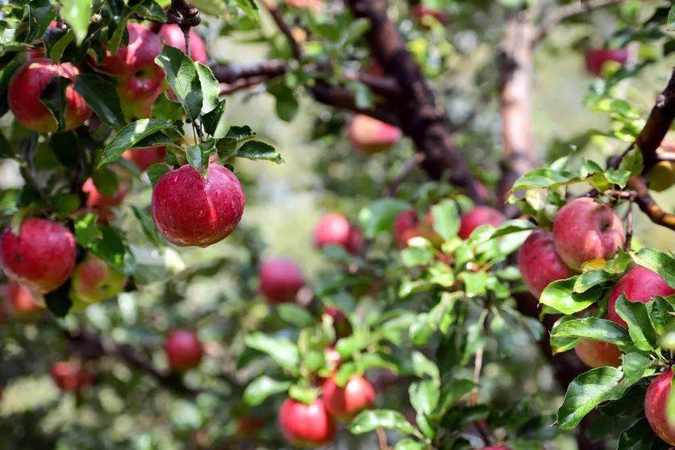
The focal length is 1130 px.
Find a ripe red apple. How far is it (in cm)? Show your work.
Position in the image: (137, 71)
Endpoints: (136, 118), (138, 23)
Span in the image = sqrt((138 - 136)**2 + (118 - 23)**2) = 95 px
True span ~ 7.8 cm
Distance = focal length * true span / span in the image = 1130 * 7.8 / 95 = 92.8 cm
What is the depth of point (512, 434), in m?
1.114
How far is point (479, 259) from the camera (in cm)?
112.6
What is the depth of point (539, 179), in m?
0.919
